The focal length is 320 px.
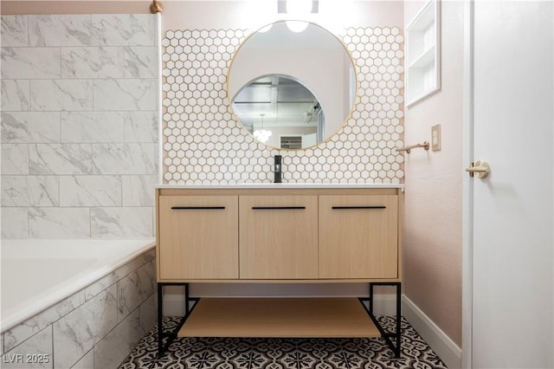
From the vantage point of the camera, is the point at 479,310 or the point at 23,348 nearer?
the point at 23,348

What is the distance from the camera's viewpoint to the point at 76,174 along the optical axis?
2104 millimetres

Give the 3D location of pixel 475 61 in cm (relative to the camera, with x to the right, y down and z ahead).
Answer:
(82, -51, 132)

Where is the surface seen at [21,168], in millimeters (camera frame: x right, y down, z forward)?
(-1695, -106, 2102)

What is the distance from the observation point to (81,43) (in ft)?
6.84

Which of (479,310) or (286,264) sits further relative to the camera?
(286,264)

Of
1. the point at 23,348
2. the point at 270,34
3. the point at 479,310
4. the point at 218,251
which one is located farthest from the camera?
the point at 270,34

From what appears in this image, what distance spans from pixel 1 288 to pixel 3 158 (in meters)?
0.89

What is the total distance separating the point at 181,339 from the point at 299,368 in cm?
72

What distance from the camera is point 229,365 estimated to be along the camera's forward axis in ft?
5.16

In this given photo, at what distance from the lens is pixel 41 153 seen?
2.10 metres

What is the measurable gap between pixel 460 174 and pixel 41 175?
248 centimetres

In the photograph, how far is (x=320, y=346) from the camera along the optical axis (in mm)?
1730

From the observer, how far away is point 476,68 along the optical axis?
4.30 ft

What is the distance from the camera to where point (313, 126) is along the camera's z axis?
6.82ft

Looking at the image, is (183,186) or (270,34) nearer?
(183,186)

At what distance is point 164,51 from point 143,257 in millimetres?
1324

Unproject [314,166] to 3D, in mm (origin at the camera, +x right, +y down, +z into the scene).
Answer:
(249, -117, 2100)

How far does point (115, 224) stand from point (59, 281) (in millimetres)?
456

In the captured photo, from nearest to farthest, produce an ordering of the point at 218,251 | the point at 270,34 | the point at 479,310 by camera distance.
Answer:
the point at 479,310 → the point at 218,251 → the point at 270,34

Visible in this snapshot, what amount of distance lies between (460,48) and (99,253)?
86.0 inches

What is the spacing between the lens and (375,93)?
6.82 ft

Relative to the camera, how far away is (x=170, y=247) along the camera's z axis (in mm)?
1585
